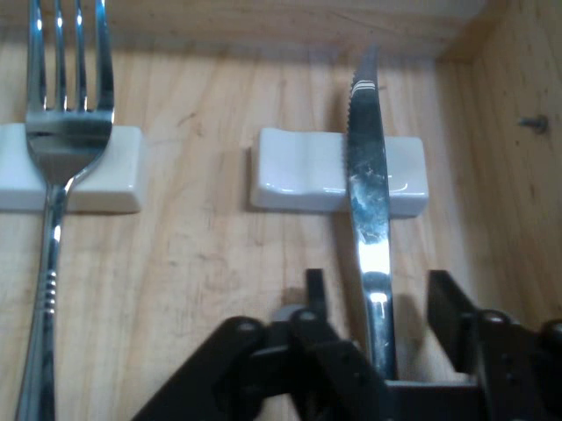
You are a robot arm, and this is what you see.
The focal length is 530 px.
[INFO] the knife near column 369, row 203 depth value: 215mm
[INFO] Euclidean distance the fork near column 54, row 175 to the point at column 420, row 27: 179mm
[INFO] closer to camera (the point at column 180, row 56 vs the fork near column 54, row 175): The fork near column 54, row 175
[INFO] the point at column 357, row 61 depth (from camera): 272mm
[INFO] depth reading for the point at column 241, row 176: 234mm
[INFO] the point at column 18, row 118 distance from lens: 232mm
